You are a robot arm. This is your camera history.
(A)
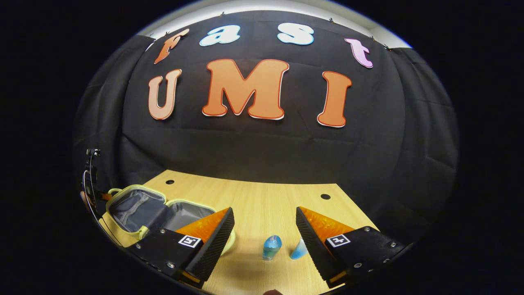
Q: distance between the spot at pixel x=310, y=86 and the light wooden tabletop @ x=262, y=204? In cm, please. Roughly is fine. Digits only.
59

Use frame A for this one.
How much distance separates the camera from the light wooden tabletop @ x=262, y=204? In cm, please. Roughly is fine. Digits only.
49

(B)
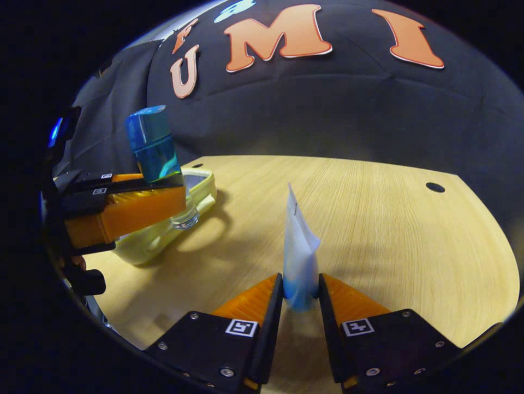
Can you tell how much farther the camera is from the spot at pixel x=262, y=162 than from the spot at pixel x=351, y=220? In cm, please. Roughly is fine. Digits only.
31

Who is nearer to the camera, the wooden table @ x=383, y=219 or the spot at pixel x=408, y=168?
wooden table @ x=383, y=219

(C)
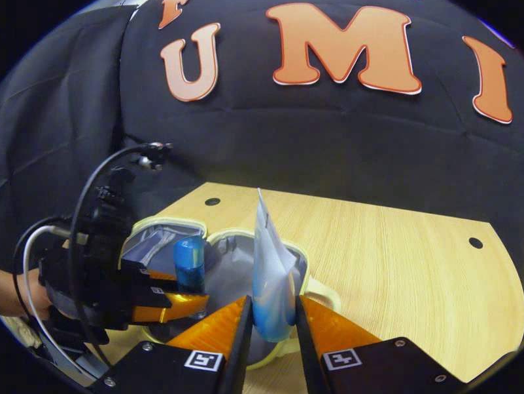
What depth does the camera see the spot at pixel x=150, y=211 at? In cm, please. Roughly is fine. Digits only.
70

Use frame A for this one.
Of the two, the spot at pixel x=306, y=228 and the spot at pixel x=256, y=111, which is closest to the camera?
spot at pixel x=306, y=228

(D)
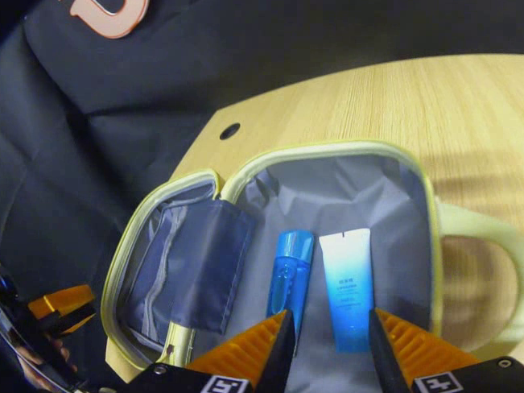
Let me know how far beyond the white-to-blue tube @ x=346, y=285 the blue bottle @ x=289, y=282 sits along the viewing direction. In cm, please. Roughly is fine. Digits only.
3

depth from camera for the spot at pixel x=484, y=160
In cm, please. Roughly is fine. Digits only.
19

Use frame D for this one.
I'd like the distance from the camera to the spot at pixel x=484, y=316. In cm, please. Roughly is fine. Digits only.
13

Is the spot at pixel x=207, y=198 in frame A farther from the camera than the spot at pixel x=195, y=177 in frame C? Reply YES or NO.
NO

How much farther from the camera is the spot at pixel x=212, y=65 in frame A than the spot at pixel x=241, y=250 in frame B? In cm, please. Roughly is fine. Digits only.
17

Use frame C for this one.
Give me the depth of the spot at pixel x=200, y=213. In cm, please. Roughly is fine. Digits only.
60

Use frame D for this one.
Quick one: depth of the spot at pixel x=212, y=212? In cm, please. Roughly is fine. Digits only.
26

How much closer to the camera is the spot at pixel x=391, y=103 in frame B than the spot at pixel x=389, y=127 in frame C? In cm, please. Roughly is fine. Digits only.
11

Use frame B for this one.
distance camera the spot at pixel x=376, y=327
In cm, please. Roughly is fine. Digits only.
5

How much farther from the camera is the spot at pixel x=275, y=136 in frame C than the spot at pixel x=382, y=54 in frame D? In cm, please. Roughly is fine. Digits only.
20

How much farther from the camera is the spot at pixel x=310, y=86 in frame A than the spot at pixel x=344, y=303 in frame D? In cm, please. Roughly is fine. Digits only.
27

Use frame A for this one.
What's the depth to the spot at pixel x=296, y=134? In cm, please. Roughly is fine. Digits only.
54

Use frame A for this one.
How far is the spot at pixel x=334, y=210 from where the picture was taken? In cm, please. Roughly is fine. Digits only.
46

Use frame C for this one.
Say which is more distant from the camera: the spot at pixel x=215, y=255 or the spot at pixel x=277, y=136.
spot at pixel x=277, y=136

